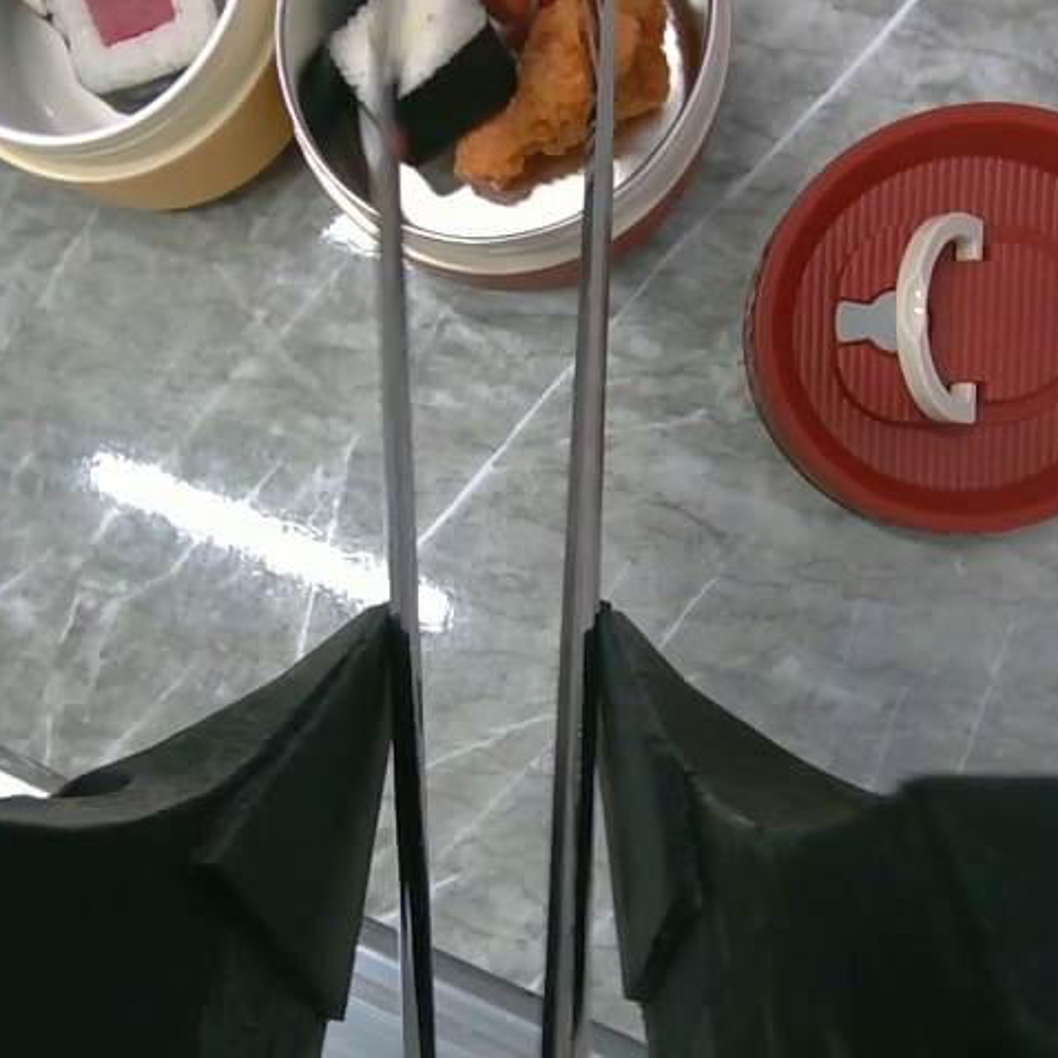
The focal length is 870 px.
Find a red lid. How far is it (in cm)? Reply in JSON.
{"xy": [1039, 372], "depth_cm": 23.3}
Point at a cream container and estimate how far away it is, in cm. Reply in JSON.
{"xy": [153, 156], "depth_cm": 23.6}
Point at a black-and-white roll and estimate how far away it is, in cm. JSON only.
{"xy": [441, 45], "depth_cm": 22.1}
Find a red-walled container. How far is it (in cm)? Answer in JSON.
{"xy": [485, 244], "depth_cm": 21.8}
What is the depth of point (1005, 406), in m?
0.237
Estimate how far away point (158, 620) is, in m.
0.293
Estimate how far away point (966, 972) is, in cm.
3.0
